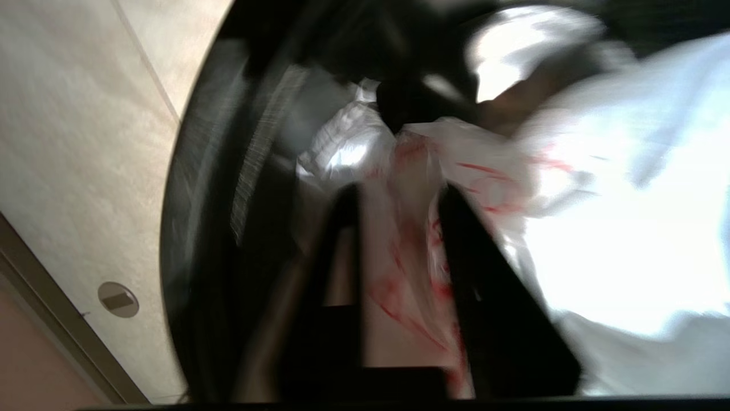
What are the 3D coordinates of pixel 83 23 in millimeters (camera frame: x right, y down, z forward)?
(-275, -184, 364)

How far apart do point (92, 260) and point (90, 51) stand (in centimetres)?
26.7

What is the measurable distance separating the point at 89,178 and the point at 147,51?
178 mm

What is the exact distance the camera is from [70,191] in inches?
17.66

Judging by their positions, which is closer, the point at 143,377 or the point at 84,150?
the point at 84,150

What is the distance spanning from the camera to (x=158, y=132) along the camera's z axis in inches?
15.57

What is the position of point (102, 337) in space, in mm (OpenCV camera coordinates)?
(-387, 188, 548)

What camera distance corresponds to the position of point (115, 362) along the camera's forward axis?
0.569 metres

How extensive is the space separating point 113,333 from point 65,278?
0.335 ft

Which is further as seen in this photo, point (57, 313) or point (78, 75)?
point (57, 313)

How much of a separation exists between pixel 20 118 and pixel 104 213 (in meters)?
0.134

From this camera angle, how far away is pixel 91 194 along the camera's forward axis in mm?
444

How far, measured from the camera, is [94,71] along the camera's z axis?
38.0cm

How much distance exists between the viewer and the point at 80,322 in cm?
53.7

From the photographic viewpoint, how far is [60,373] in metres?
0.516

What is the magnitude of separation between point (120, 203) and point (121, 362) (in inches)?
11.12

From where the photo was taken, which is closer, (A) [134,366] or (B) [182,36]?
(B) [182,36]

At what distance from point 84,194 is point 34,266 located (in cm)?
15.9

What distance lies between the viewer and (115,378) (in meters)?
0.567

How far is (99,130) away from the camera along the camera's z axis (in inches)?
15.99

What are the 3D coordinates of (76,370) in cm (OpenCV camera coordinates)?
(-41.4, 23.1, 53.4)
